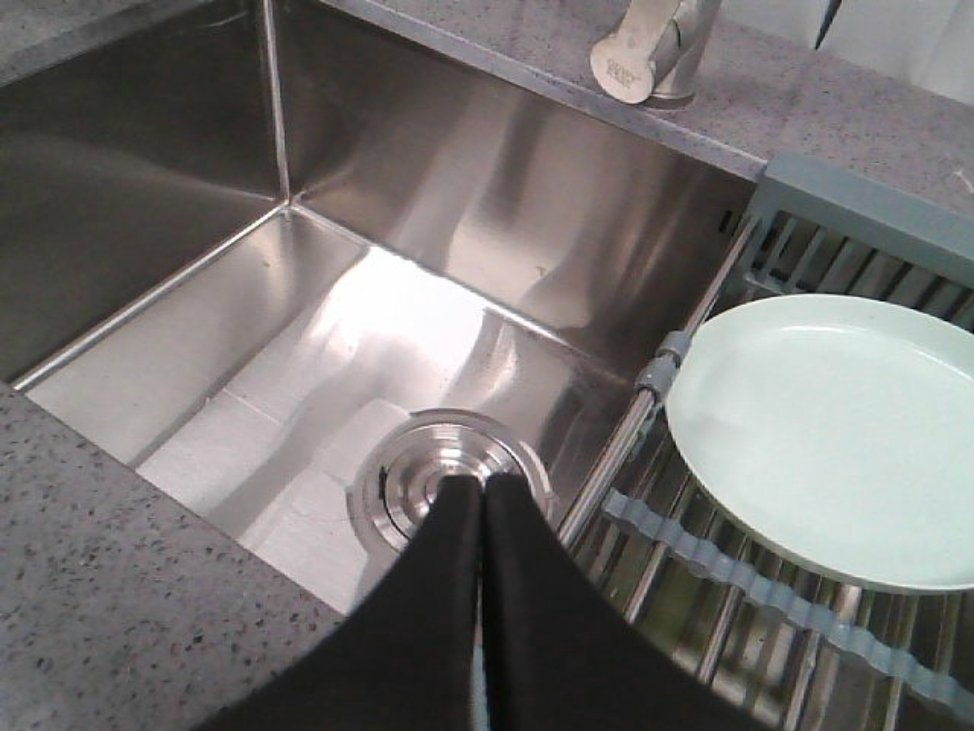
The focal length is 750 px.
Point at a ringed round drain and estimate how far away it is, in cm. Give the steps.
Location: (442, 442)
Edge pixels: (357, 493), (533, 452)
Size in pixels = sqrt((533 - 357)^2 + (493 - 452)^2) = 181 px
Actual size: about 12.4 cm
Depth = focal length * actual size / size in pixels = 750 * 12.4 / 181 = 51.4 cm
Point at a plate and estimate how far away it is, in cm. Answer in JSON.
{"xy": [819, 410], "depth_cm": 38.5}
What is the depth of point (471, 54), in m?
0.497
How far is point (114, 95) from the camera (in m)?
0.483
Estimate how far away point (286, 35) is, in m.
0.565
